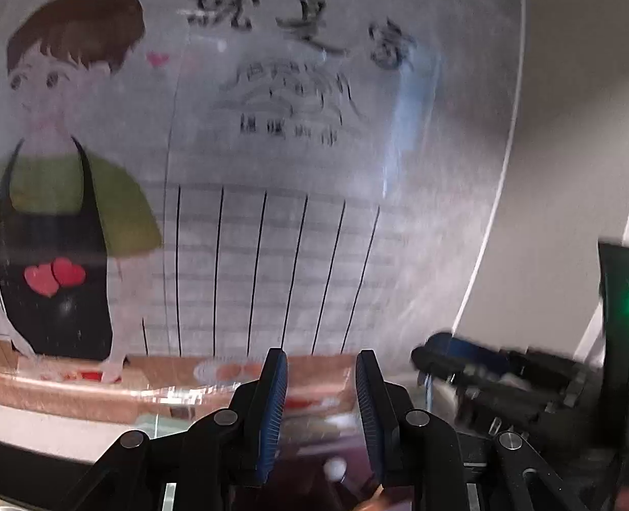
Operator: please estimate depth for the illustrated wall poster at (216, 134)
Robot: 25.9 cm
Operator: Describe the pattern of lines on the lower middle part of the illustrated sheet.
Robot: It has a grid of dark, roughly vertical lines crossed by fainter horizontal ones.
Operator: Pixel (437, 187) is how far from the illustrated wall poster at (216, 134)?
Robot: 25.0 cm
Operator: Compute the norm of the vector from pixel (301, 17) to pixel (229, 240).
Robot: 23.1 cm
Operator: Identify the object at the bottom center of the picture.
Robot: It is a black two-fingered gripper with its jaws open.
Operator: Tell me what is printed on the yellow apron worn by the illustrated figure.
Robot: The apron is actually black, and it has red hearts on it.
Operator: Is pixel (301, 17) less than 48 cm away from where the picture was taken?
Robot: Yes
